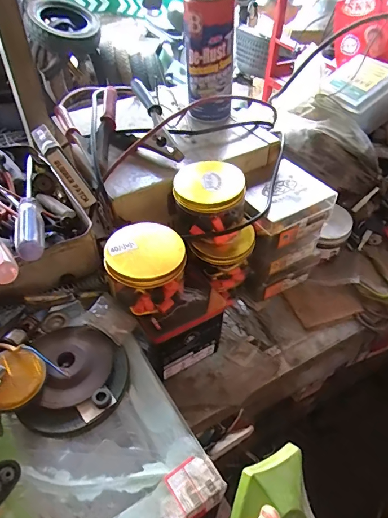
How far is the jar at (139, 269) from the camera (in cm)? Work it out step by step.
Edge pixels: (144, 222), (144, 316)
Physical size: about 10.0 cm
Size in the image = 316 - 222 = 94 px
Focal length: about 380 px
Depth = focal length * physical size / size in the image = 380 * 10.0 / 94 = 40.4 cm
